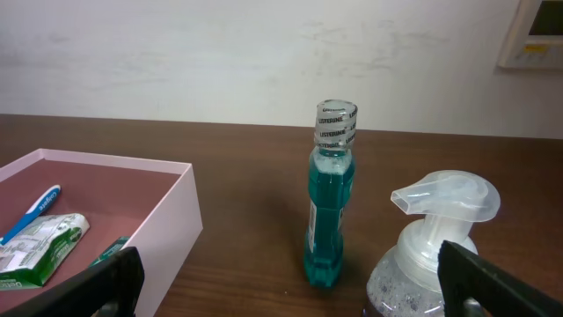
[request] To make 'the blue mouthwash bottle near 331,158 is ___ the camera than the small bottle near 452,196' true, which would you put in the blank, closer to or farther from?
[A] closer to
[B] farther from
[reply] B
[request] Suppose someone stood far beyond both objects, looking straight back toward the camera. Which would be nearer to them, the blue mouthwash bottle near 331,158 or the small bottle near 452,196?
[A] the blue mouthwash bottle
[B] the small bottle
[reply] A
[request] Once the photo is flipped left to right, which side of the frame holds the small bottle near 452,196, left or right?
[A] right
[B] left
[reply] B
[request] A tray lid slides in from the camera's right side. Which is hidden last: the blue mouthwash bottle near 331,158 or the small bottle near 452,196?
[A] the blue mouthwash bottle
[B] the small bottle
[reply] A
